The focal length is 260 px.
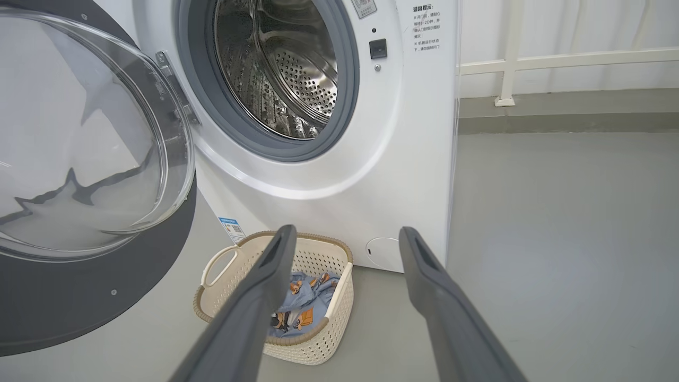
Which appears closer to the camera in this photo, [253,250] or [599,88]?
[253,250]

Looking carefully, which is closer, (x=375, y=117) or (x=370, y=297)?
(x=375, y=117)

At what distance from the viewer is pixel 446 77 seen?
11.68 inches

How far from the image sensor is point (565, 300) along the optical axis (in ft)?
1.451

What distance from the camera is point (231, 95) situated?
19.56 inches

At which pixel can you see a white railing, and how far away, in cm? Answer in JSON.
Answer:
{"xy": [557, 58], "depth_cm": 85.1}

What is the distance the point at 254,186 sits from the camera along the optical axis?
0.554m

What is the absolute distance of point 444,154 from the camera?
0.351 metres

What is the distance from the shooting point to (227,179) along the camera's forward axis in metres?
0.573

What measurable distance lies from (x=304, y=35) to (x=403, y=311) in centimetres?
64.1

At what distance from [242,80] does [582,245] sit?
2.564ft

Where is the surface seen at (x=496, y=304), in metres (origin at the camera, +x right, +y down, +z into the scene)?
(0.289, 0.210, 0.468)

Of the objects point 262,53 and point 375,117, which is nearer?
point 375,117

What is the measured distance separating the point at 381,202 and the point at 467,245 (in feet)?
0.922

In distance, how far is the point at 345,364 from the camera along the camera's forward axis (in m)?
0.445

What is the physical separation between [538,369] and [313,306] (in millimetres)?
364

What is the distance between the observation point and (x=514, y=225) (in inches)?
23.96

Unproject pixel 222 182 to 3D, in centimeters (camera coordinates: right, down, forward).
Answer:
(-26.3, -1.6, 59.2)
